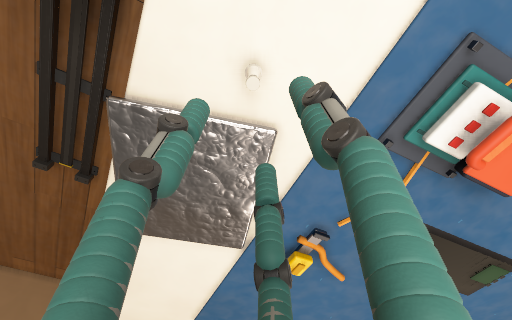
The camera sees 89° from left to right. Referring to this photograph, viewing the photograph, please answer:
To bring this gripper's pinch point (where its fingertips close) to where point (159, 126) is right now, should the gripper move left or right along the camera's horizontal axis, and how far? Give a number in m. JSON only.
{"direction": "left", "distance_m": 0.047}

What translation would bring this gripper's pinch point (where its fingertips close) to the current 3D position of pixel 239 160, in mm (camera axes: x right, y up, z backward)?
(-27, -17, -265)

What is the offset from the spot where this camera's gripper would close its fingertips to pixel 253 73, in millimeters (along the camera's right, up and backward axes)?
(-2, 94, -164)

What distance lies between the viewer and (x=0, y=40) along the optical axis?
40.82 inches

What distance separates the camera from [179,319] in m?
0.77

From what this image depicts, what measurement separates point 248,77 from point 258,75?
2.5 centimetres

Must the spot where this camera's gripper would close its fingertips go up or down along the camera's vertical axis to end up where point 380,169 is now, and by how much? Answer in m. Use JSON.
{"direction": "down", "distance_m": 0.019}

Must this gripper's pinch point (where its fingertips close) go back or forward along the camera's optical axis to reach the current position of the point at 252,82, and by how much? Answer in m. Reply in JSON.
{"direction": "forward", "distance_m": 0.150}

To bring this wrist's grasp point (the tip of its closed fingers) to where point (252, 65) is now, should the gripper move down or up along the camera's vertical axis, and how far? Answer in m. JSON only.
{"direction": "up", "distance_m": 0.112}

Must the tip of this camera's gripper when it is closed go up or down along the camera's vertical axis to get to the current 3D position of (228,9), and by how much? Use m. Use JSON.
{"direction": "up", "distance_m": 0.170}

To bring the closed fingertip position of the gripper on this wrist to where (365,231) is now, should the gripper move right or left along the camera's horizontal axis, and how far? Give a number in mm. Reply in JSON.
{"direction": "right", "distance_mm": 26}

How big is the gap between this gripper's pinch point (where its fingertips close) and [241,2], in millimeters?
232

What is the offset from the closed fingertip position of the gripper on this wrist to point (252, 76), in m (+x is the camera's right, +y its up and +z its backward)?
(-0.003, 0.085, -0.148)

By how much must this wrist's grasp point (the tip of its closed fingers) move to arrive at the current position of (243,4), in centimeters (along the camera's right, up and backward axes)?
(-1.5, 17.5, -15.1)

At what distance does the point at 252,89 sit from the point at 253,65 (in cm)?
5.1

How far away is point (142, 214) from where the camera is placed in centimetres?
8.6

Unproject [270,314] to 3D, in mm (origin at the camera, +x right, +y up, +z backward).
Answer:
(6, -66, -111)

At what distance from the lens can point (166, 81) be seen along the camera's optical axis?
1.219 ft

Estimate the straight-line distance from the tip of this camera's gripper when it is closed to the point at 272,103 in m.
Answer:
0.23
